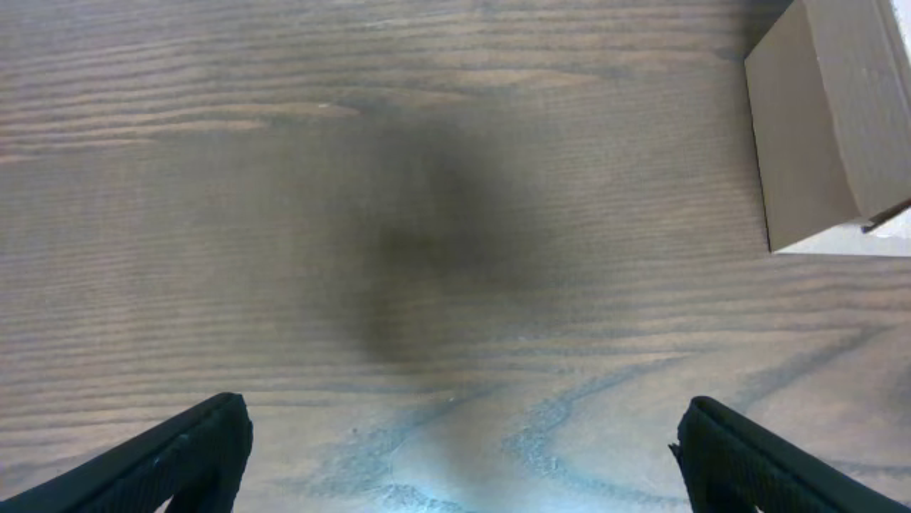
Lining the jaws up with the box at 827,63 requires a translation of 18.4 cm to the right and 5.9 cm up.
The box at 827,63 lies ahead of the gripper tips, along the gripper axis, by 17.6 cm.
